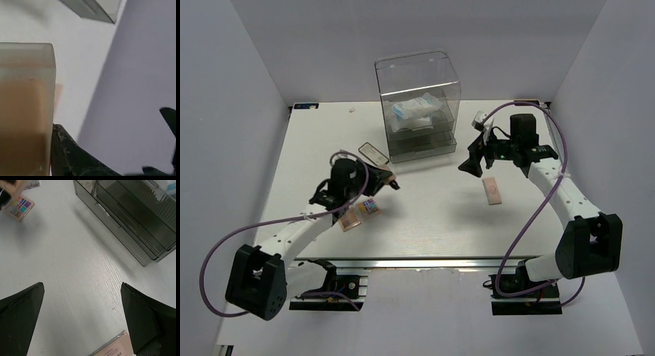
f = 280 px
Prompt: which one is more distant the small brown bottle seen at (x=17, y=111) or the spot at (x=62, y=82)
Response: the spot at (x=62, y=82)

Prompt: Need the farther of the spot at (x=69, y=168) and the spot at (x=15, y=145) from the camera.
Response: the spot at (x=15, y=145)

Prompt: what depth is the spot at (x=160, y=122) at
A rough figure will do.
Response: 0.81 m

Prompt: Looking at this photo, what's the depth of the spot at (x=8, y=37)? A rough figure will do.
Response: 0.34 m

